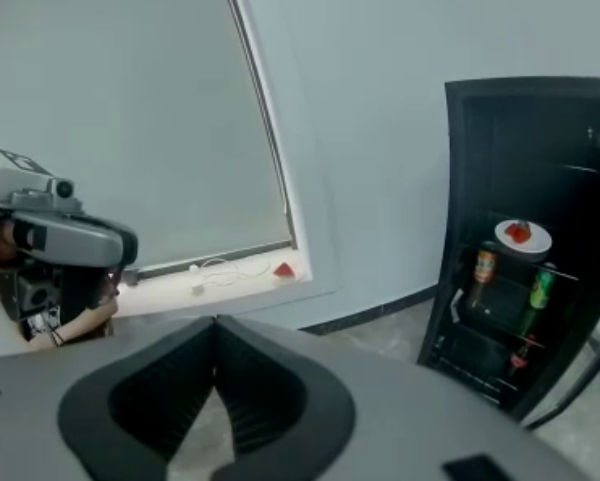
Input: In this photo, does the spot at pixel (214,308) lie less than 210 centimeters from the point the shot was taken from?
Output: Yes
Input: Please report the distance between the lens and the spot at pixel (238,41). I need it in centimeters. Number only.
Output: 68.5
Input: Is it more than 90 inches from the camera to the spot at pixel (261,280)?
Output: No
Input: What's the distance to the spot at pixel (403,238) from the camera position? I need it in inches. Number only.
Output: 44.4
